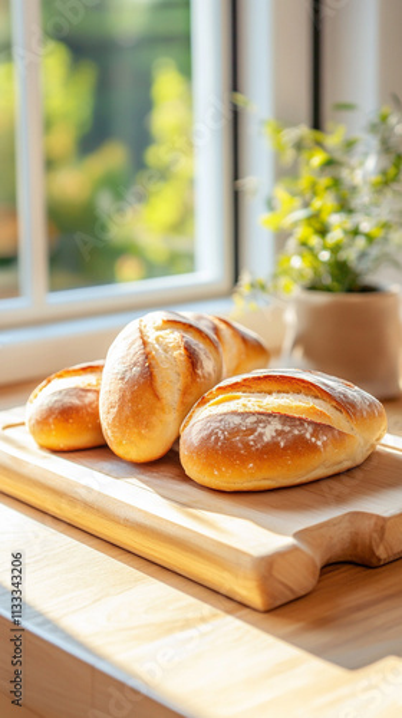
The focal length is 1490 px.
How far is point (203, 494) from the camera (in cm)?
111.6
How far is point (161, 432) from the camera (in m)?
1.160
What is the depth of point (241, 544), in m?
1.024
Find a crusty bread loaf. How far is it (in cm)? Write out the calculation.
Location: (279, 430)
Endpoints: (180, 445), (385, 415)
Span in pixels = √((385 - 180)² + (445 - 415)²) = 207 px
Real span ≈ 15.5 cm
Depth = focal length × real span / span in pixels = 1490 × 15.5 / 207 = 111.6 cm
